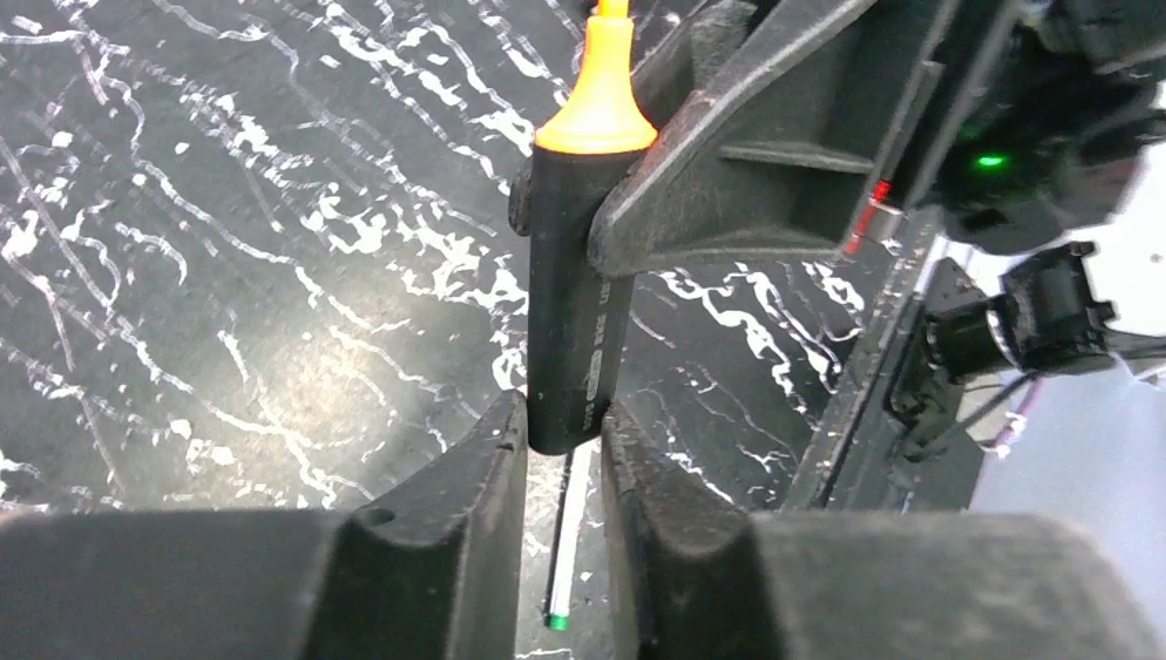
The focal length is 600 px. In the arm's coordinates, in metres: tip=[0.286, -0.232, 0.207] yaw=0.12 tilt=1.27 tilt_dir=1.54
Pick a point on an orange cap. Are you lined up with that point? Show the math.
Orange cap: at (601, 124)
Where the gripper would land if it went straight down: (562, 406)
Error right in the picture ≈ -0.020 m, after correcting for the viewing angle (in raw pixels, the point is right of the landing spot)
Error up in the picture ≈ 0.036 m
Picture right, in the arm's axes = (cos(yaw), sin(yaw)) = (cos(0.12), sin(0.12)) = (0.993, 0.120)
Picture up, in the arm's axes = (-sin(yaw), cos(yaw)) = (-0.120, 0.993)
Move = error right * picture right + error up * picture up = -0.020 * (0.993, 0.120) + 0.036 * (-0.120, 0.993) = (-0.024, 0.033) m
Target = tip + move = (0.286, -0.232) + (-0.024, 0.033) = (0.262, -0.199) m
Distance to move = sqrt((-0.024)^2 + 0.033^2) = 0.041 m
Lined up (within 0.02 m)? 0.041 >= 0.02, so no
